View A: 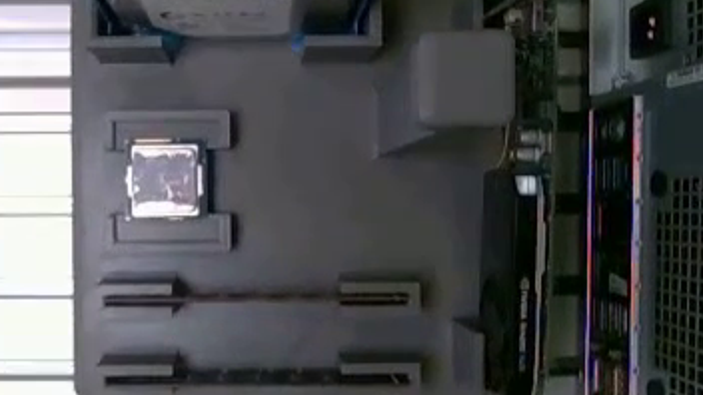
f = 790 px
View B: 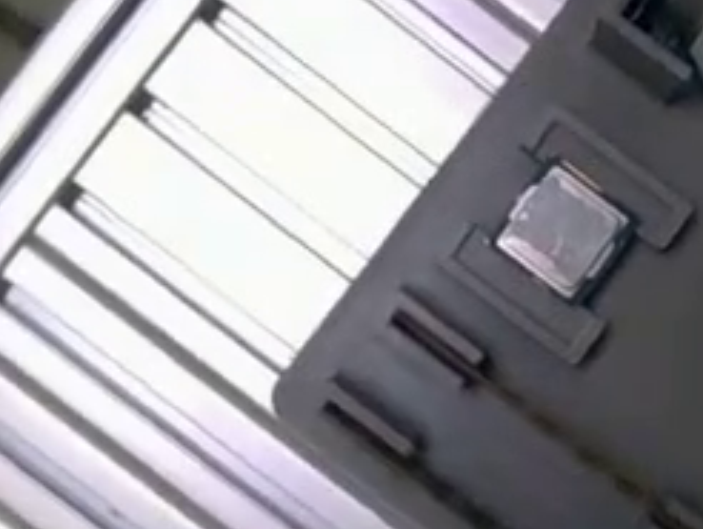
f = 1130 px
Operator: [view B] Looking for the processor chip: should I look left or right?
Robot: right
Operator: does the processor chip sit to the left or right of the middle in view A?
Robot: left
